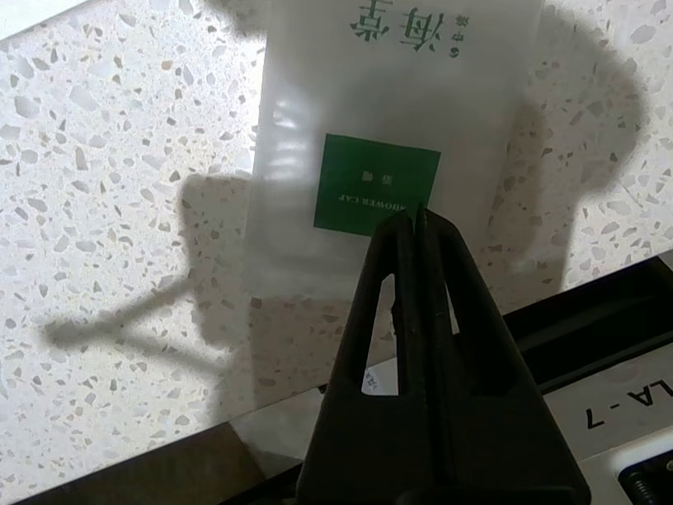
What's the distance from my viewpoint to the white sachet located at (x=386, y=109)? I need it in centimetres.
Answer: 12.9 centimetres from the camera.
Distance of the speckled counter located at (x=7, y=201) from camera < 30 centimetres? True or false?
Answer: true
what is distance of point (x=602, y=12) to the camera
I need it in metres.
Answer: Close to 0.137 metres.
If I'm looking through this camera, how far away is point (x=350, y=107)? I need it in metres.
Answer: It's roughly 0.130 metres from the lens.
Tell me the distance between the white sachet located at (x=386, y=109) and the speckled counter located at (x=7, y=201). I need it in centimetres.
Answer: I get 10.6 centimetres.
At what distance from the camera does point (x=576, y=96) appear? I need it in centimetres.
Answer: Close to 14.5 centimetres.
